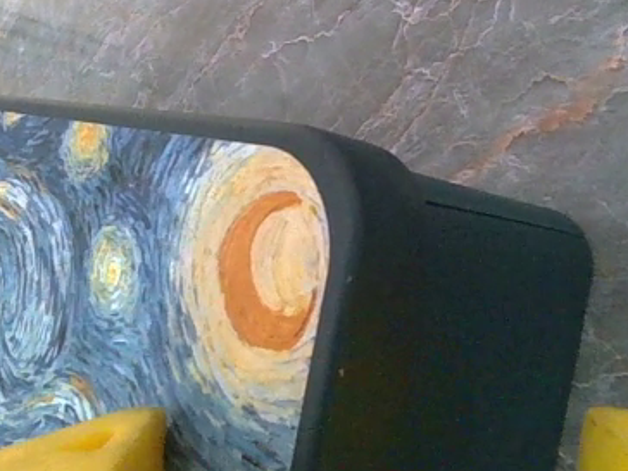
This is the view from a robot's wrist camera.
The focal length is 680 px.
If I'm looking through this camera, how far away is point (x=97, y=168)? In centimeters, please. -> About 11.7 cm.
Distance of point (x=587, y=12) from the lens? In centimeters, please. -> About 13.5 cm.
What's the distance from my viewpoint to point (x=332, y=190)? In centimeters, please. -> About 7.9 cm.
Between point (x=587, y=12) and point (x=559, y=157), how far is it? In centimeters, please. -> About 3.2 cm.
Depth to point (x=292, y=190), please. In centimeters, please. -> About 8.3 cm.
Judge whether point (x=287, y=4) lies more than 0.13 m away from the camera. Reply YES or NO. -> YES.
